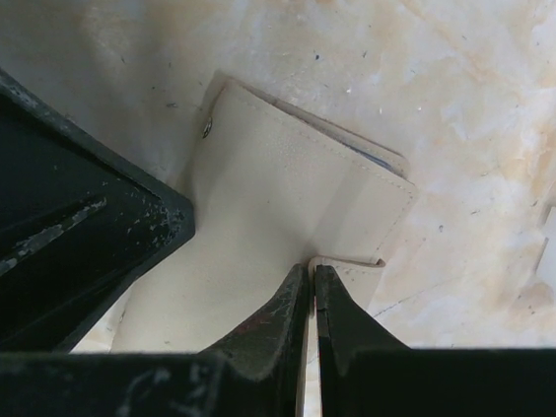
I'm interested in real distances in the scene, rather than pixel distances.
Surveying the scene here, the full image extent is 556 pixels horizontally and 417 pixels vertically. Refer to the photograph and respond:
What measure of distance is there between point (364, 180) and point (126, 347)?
0.347 ft

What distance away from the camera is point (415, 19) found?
0.140 metres

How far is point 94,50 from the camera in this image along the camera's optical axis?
4.92 inches

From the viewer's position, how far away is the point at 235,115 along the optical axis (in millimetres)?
136

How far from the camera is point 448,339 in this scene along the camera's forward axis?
208 mm

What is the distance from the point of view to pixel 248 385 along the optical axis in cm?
4.3

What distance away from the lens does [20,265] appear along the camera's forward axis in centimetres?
8.8

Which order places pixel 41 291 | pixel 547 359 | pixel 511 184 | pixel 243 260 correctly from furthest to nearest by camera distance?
pixel 511 184 > pixel 243 260 > pixel 41 291 > pixel 547 359

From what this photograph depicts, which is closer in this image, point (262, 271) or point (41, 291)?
point (41, 291)

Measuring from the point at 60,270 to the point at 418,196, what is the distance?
12.8cm

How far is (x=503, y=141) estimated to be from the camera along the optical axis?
0.551ft

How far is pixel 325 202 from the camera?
148 millimetres

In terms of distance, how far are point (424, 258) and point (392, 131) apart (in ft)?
0.204

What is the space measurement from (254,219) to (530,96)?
0.400 ft

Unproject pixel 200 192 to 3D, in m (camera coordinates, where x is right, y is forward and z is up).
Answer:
(-0.025, 0.142, 0.005)

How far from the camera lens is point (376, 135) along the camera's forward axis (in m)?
0.154

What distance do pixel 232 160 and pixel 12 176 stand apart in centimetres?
6.5

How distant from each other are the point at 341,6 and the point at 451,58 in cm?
4.6

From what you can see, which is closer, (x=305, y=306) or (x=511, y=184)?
(x=305, y=306)

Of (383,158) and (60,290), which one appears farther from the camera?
(383,158)

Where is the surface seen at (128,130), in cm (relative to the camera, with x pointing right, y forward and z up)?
(-4.5, 13.5, 2.4)

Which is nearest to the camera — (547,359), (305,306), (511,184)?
(547,359)

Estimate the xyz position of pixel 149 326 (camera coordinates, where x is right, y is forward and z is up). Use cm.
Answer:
(-4.6, 15.9, -4.3)
